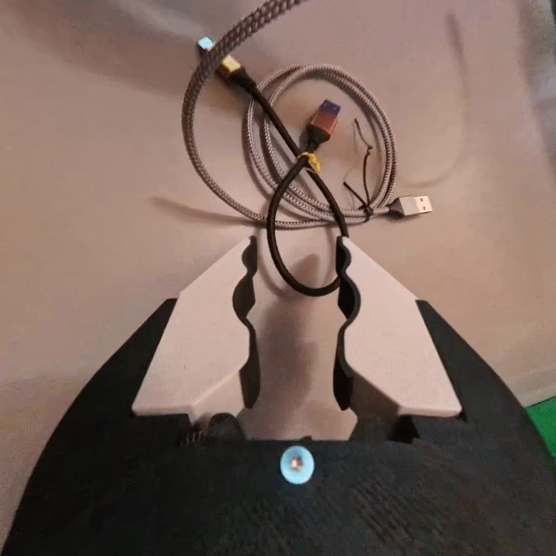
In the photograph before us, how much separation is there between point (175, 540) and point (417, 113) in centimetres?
25.7

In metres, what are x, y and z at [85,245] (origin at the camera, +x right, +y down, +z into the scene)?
(-0.087, -0.016, 0.137)

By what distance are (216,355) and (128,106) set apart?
141mm

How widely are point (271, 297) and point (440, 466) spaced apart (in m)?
0.118

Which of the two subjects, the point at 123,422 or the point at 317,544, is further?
the point at 123,422

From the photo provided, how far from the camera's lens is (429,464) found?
0.050 metres

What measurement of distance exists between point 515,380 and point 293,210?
212 mm

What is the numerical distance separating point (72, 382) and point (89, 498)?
0.098 m

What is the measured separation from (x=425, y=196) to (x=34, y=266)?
0.226 m

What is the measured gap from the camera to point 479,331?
0.203 meters

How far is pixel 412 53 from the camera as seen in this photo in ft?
0.677

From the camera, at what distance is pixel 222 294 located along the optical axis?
0.314 ft

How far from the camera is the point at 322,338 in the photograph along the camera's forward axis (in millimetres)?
168

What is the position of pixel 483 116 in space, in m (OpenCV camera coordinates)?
(0.175, -0.138, 0.224)

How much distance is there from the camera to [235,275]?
0.104 m

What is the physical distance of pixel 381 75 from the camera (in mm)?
196

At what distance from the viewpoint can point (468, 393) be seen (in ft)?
0.209

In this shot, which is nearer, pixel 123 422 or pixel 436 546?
pixel 436 546

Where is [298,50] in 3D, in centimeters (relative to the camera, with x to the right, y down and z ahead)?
(1.4, -14.9, 17.8)

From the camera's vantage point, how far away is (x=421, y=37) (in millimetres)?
211
